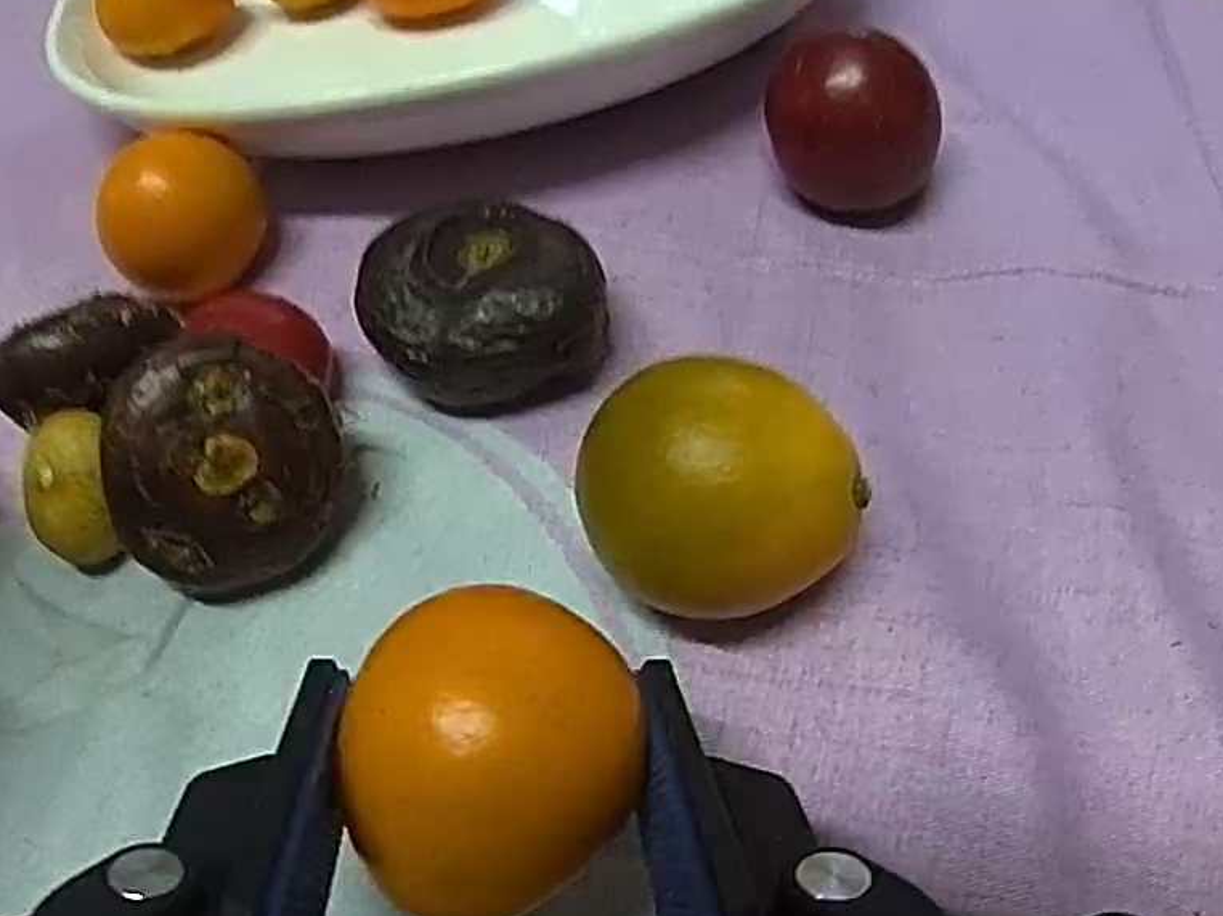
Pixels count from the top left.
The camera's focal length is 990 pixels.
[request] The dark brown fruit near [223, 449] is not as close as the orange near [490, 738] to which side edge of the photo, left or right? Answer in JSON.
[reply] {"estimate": "right"}
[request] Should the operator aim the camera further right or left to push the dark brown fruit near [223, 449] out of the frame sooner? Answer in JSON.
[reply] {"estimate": "right"}
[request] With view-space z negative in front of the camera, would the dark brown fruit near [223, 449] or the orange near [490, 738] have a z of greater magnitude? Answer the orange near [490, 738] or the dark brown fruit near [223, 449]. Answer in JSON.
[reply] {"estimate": "the dark brown fruit"}
